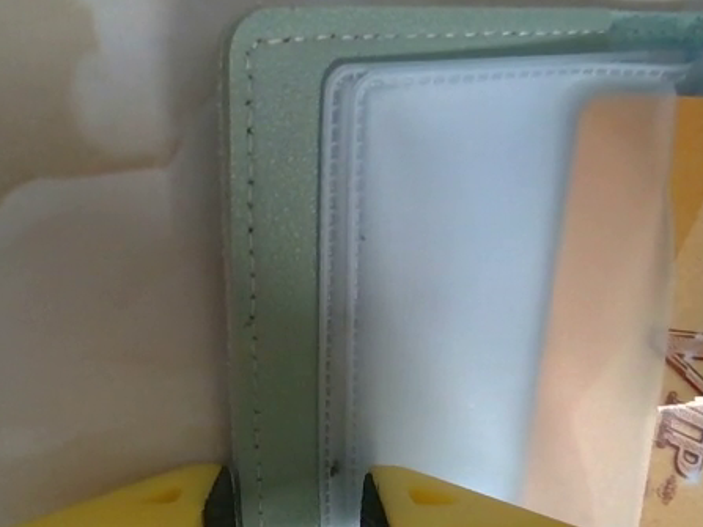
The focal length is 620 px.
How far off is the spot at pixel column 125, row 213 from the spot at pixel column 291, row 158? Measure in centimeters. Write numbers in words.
Two centimetres.
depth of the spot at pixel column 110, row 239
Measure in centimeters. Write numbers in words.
Seven centimetres.
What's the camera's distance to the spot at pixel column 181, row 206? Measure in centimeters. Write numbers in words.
Eight centimetres.
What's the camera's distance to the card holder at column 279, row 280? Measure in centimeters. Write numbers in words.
Eight centimetres.
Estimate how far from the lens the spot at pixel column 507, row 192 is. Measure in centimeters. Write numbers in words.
Nine centimetres.
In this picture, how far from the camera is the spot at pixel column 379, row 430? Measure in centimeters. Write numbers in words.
Nine centimetres.
